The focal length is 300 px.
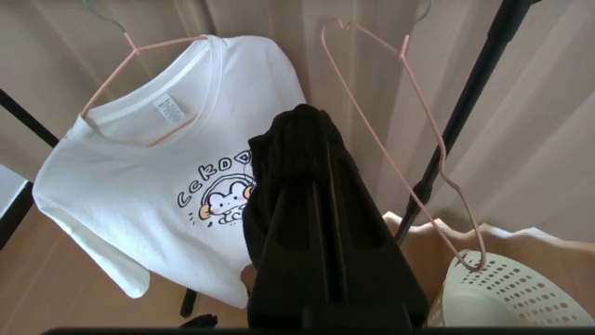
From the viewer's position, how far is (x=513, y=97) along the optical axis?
685 mm

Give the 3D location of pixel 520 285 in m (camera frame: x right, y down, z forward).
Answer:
(0.754, 0.393, 1.004)

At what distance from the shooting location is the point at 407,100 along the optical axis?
73.2 centimetres

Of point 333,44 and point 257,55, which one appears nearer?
point 257,55

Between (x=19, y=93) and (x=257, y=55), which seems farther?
(x=19, y=93)

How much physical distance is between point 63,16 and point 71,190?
45.8 cm

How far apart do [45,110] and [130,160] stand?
0.784 meters

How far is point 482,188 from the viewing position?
103.9 centimetres

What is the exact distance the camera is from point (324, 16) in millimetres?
568

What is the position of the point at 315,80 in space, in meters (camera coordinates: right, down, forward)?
(0.046, -0.200, 0.694)

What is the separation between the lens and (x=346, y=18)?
1.900 ft

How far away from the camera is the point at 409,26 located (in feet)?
1.868

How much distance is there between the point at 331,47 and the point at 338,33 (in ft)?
0.114

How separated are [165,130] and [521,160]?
95.8 cm

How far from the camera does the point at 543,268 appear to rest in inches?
47.23

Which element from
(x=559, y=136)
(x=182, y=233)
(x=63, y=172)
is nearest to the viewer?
(x=63, y=172)

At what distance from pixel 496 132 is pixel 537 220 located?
0.624m

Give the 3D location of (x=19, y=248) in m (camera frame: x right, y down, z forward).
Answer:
(-1.327, 0.390, 1.445)

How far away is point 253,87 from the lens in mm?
535

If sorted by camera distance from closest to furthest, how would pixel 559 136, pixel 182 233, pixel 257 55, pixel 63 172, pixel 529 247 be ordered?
1. pixel 63 172
2. pixel 257 55
3. pixel 182 233
4. pixel 559 136
5. pixel 529 247

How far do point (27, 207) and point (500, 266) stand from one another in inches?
83.74

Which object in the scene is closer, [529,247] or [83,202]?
[83,202]

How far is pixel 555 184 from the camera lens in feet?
3.130
